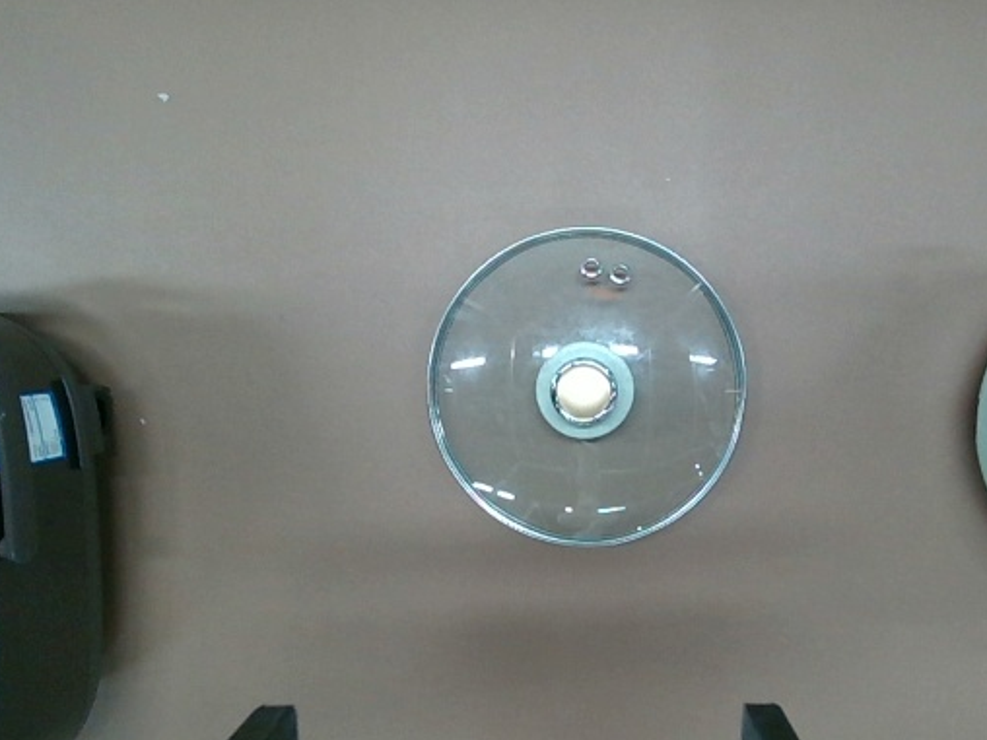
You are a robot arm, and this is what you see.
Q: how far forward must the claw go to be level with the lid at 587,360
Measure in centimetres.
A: 38.2 centimetres along the approach axis.
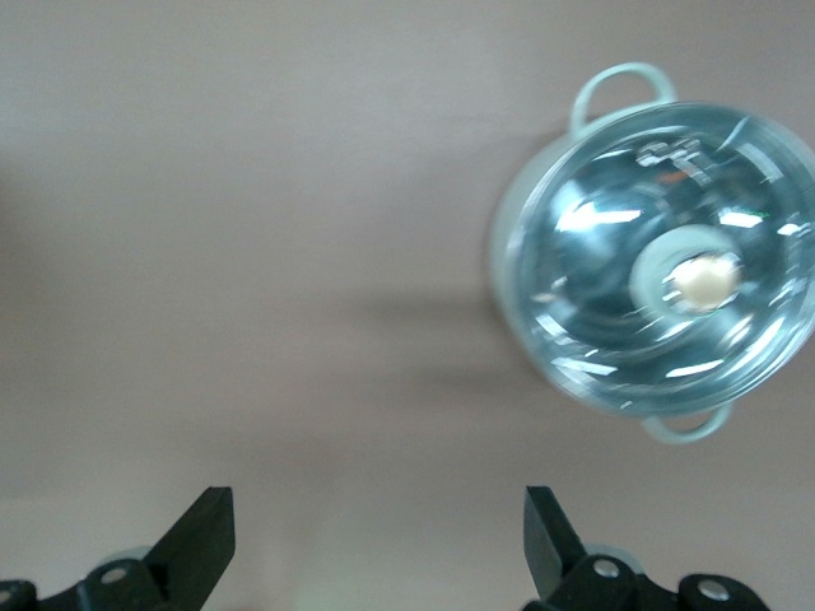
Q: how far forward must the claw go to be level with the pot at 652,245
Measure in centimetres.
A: 19.2 centimetres along the approach axis.
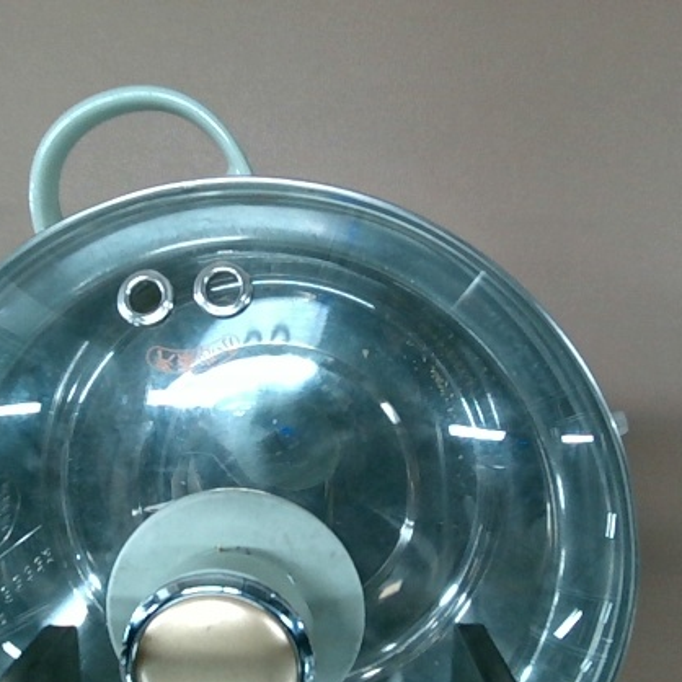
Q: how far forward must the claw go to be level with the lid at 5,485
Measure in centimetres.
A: 5.6 centimetres along the approach axis.
